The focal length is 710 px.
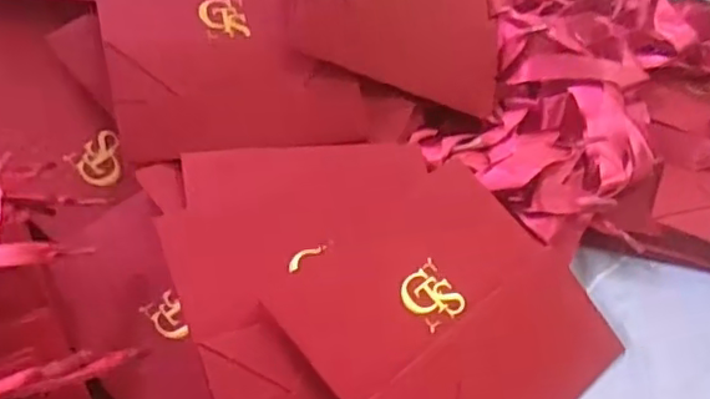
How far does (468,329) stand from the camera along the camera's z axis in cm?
34.6

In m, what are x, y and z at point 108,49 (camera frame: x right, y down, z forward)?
(-0.137, -0.082, 0.426)

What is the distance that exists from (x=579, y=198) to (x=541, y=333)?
3.61 inches

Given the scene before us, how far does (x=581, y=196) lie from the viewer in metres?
0.406

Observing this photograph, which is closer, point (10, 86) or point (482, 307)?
point (482, 307)

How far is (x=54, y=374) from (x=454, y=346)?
180 millimetres

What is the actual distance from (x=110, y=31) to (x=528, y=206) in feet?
0.853

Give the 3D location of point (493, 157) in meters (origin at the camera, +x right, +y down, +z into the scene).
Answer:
(0.085, -0.024, 0.430)

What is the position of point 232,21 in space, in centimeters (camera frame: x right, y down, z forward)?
(-7.2, -10.5, 45.3)

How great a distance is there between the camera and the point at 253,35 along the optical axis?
449 millimetres

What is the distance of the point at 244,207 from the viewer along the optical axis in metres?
0.388

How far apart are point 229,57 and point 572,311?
24.7cm

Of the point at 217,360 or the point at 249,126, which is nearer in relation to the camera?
the point at 217,360

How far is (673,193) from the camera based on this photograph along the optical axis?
425 mm

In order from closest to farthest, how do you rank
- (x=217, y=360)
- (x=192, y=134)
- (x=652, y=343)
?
1. (x=217, y=360)
2. (x=652, y=343)
3. (x=192, y=134)

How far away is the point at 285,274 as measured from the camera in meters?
0.358

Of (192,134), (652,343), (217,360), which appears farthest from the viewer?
(192,134)

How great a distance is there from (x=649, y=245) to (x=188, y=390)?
27.2 cm

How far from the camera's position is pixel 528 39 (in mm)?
489

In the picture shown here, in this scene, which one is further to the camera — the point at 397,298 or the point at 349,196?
the point at 349,196

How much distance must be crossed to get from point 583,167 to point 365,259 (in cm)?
15.1

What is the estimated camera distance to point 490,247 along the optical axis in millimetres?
375

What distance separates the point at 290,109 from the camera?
1.421 ft
